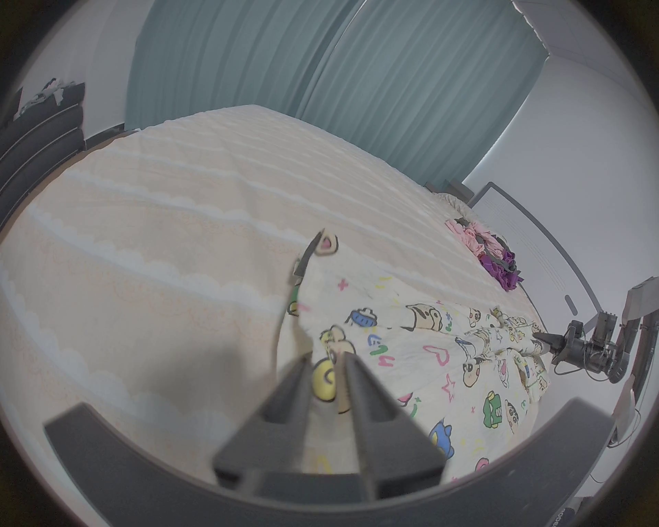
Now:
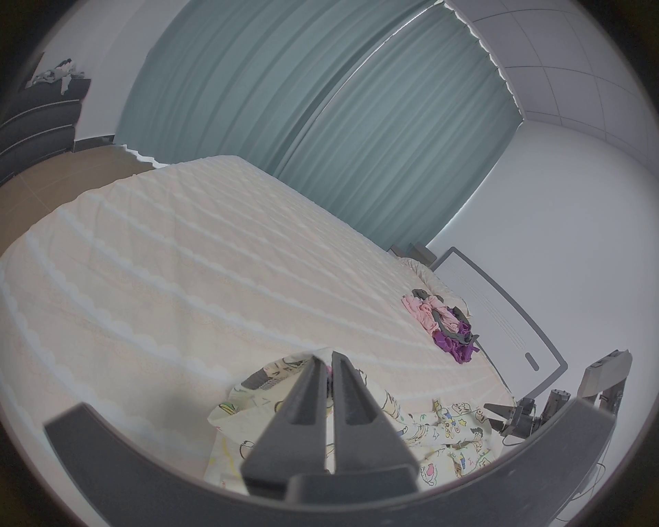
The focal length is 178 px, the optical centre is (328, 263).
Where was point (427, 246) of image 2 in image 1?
[463, 182]
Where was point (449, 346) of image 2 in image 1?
[495, 270]
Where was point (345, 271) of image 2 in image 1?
[389, 188]
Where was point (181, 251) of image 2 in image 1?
[234, 156]
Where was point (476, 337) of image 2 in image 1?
[517, 272]
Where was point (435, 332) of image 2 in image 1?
[480, 255]
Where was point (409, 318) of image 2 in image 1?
[455, 238]
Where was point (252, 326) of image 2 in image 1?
[317, 206]
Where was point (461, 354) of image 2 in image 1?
[506, 280]
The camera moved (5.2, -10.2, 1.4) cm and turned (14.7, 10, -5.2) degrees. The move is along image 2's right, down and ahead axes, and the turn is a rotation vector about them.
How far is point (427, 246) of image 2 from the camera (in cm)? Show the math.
Same point in image 1: (463, 182)
Lens distortion: too large to triangulate
Estimated depth ≈ 190.7 cm
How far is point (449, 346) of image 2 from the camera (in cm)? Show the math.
Same point in image 1: (495, 270)
Lens distortion: too large to triangulate
Estimated depth ≈ 59.4 cm
